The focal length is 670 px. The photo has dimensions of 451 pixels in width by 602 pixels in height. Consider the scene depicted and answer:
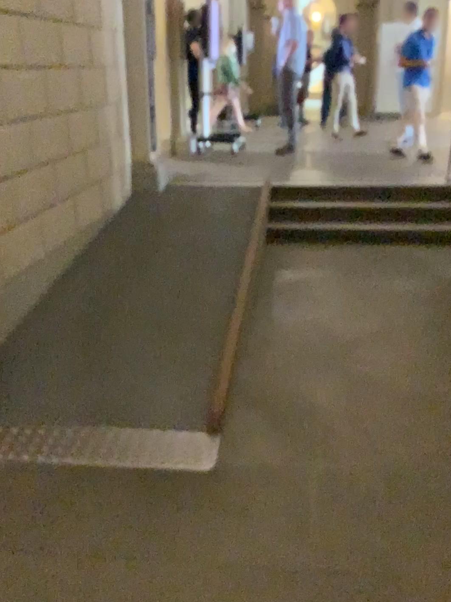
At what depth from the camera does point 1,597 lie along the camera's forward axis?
1.95 metres

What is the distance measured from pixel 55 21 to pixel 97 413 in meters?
2.77

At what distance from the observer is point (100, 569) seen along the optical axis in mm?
2066

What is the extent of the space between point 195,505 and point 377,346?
174cm

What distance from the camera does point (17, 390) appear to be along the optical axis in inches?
123

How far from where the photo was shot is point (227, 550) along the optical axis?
2.15 m

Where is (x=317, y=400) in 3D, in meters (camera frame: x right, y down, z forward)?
(0.43, 0.47, 3.13)

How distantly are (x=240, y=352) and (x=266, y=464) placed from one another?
1.07 m

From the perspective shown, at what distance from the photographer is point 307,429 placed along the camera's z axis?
289cm

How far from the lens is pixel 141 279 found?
4.36 metres

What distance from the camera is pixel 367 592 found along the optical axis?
1.98 metres

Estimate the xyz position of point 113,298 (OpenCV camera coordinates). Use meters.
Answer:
(-0.69, -0.01, 4.09)

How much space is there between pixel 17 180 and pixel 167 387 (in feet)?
5.13

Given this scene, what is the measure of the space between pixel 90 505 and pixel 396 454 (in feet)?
4.05

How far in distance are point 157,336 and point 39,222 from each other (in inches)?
46.1

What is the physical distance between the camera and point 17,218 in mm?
3827

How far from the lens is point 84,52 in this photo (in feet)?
16.3

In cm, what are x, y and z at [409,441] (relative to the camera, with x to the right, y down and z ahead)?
(78, 60, 279)
